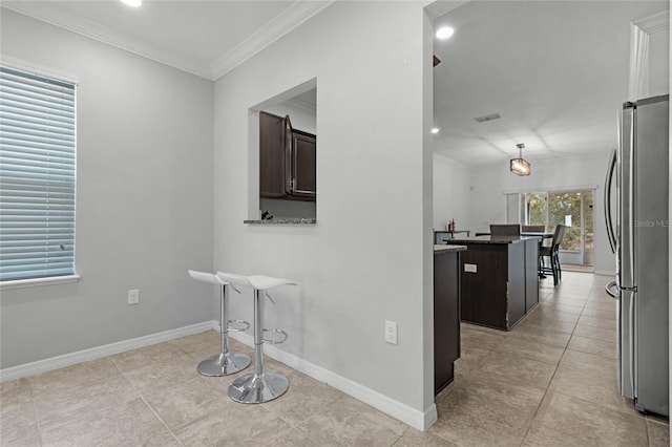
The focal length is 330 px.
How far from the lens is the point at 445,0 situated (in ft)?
5.57

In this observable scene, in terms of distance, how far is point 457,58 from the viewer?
10.4 feet

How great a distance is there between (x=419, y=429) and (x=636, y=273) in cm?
150

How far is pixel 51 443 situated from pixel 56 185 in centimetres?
180

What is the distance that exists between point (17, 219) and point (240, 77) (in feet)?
6.72

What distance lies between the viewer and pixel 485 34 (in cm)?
275

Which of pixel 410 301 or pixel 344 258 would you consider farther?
pixel 344 258

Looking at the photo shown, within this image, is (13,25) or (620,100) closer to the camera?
(13,25)

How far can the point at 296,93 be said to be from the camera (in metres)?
2.64

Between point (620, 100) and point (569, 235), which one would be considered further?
point (569, 235)

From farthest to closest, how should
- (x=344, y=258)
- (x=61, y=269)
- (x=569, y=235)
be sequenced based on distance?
1. (x=569, y=235)
2. (x=61, y=269)
3. (x=344, y=258)

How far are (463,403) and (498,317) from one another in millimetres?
1685

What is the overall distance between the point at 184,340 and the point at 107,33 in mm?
2702

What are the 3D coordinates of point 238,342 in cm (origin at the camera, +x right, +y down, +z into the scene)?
(-90, 110, 308)

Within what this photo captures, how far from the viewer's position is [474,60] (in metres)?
3.20

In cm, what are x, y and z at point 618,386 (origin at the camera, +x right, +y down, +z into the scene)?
(174, 101, 204)

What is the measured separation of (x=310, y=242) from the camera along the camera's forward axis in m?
2.40

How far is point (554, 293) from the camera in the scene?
525 cm

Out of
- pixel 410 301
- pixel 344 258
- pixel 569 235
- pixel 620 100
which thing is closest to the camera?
pixel 410 301

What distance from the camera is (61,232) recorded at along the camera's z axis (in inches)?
100

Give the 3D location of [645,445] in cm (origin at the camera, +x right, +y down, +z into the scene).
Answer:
(150, 108, 162)

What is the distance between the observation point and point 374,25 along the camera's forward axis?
6.53ft

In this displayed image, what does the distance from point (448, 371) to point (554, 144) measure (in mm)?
6143
